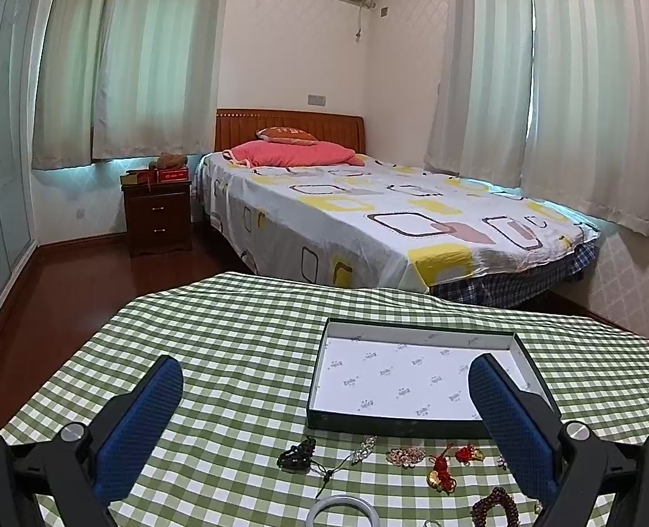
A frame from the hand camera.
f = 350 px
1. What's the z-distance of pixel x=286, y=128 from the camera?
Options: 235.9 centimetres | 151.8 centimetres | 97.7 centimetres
235.9 centimetres
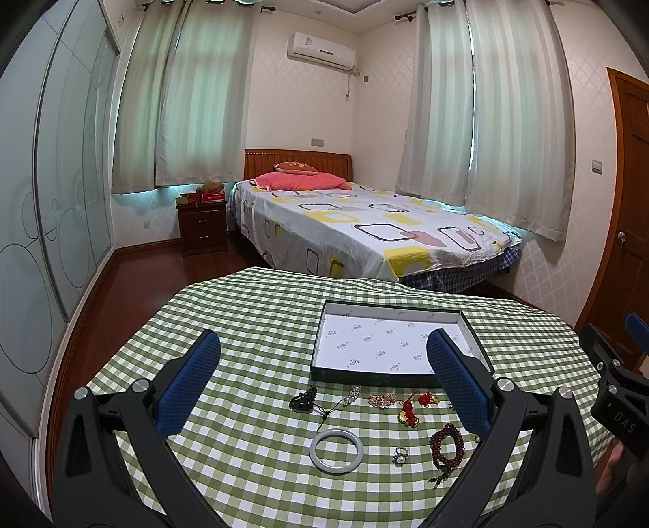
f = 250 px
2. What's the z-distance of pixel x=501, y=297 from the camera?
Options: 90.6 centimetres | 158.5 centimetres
158.5 centimetres
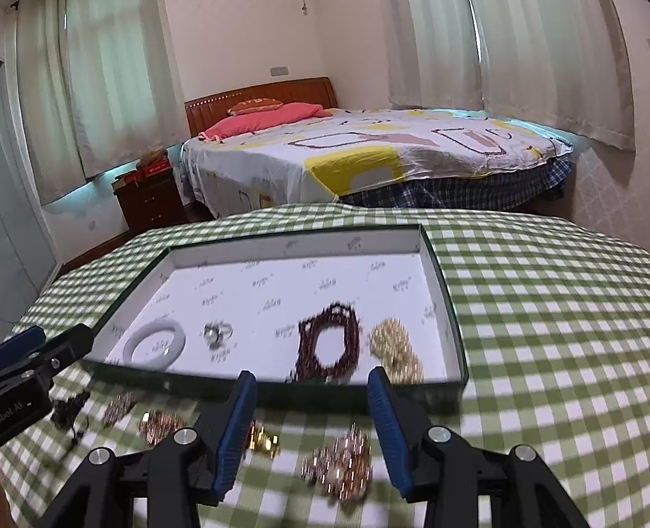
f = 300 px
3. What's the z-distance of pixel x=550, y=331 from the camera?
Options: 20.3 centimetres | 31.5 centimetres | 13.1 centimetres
20.3 centimetres
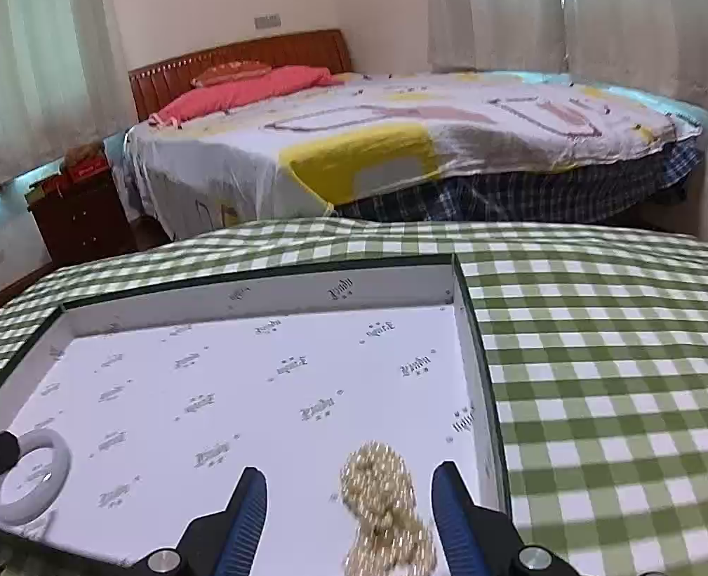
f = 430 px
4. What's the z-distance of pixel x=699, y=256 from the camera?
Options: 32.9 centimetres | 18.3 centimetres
32.9 centimetres
